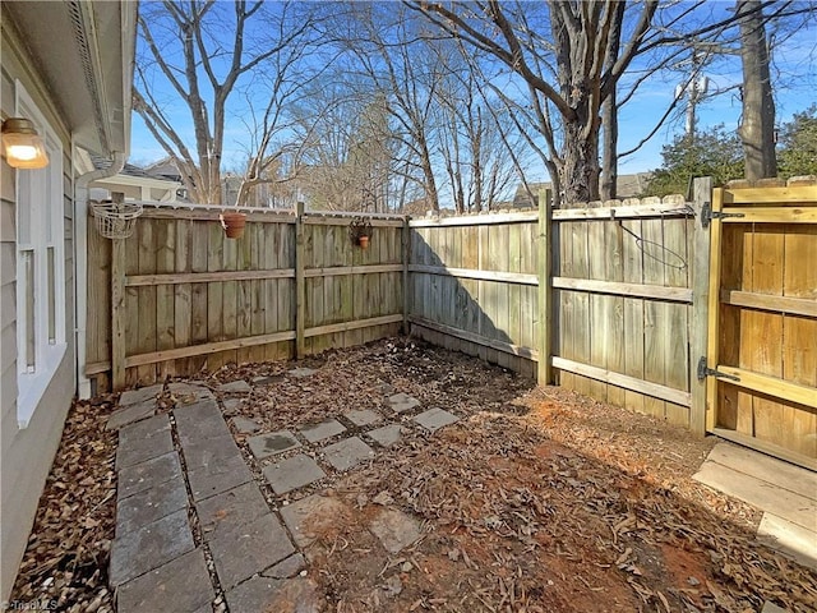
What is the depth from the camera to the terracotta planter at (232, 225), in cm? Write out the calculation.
Opposite edges: (232, 212), (232, 239)
Actual span across the line of sight: about 27.6 cm
Apparent span = 239 - 212 = 27 px
Focal length: about 410 px
Depth = focal length * actual span / apparent span = 410 * 27.6 / 27 = 419.1 cm
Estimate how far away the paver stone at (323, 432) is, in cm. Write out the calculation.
Opposite edges: (305, 439), (342, 424)
Actual span across the line of sight: about 30.7 cm
Apparent span = sqrt((342 - 305)^2 + (439 - 424)^2) = 40 px
Depth = focal length * actual span / apparent span = 410 * 30.7 / 40 = 314.7 cm
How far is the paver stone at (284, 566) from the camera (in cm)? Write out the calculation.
Opposite edges: (263, 576), (301, 554)
Actual span across the line of sight: about 19.2 cm
Apparent span = sqrt((301 - 263)^2 + (576 - 554)^2) = 44 px
Depth = focal length * actual span / apparent span = 410 * 19.2 / 44 = 178.9 cm
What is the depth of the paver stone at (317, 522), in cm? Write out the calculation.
Opposite edges: (290, 534), (346, 505)
Actual span across the line of sight: about 32.6 cm
Apparent span = sqrt((346 - 290)^2 + (534 - 505)^2) = 63 px
Depth = focal length * actual span / apparent span = 410 * 32.6 / 63 = 212.2 cm
